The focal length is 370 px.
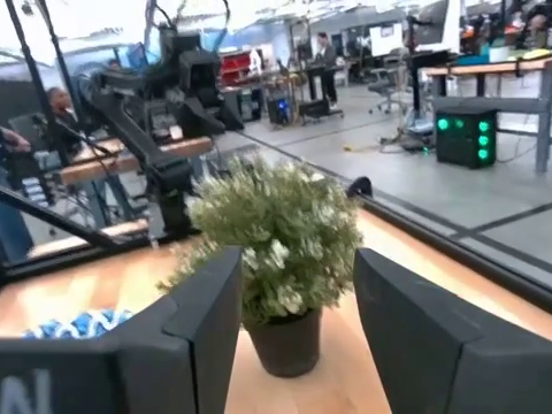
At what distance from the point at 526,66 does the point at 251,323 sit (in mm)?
3020

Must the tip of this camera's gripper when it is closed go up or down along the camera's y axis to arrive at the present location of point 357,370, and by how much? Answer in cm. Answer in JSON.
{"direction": "down", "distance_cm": 14.6}

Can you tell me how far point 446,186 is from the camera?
2847mm

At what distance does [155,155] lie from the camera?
0.744m

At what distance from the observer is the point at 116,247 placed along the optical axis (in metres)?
0.737

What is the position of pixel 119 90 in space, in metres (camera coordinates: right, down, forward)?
(-0.309, -0.229, 0.717)

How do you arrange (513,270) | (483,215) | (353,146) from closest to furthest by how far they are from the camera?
1. (513,270)
2. (483,215)
3. (353,146)

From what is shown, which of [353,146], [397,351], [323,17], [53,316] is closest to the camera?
[397,351]

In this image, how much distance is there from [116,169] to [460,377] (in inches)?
76.91

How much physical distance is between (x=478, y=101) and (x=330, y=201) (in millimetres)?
3192

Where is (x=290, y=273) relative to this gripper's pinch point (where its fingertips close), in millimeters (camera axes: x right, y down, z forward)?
(6, 37, 201)

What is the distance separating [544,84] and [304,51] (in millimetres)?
3046

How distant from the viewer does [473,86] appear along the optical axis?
3.478m

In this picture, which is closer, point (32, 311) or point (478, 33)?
point (32, 311)

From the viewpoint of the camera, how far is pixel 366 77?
5.165 meters

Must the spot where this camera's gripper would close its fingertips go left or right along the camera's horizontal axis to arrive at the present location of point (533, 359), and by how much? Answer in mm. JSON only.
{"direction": "right", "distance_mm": 28}

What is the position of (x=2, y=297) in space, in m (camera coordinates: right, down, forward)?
(-0.498, 0.165, 0.654)

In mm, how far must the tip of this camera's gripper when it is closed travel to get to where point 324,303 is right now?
202

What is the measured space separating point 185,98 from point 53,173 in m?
1.671

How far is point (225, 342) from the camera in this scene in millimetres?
87

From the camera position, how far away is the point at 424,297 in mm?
79

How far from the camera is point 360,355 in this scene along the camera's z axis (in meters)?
0.396

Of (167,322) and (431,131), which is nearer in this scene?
(167,322)

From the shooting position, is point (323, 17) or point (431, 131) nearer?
point (431, 131)

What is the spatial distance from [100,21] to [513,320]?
505.9 centimetres

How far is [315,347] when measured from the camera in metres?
0.382

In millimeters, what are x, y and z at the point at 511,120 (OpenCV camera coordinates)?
(1956, -724, 3170)
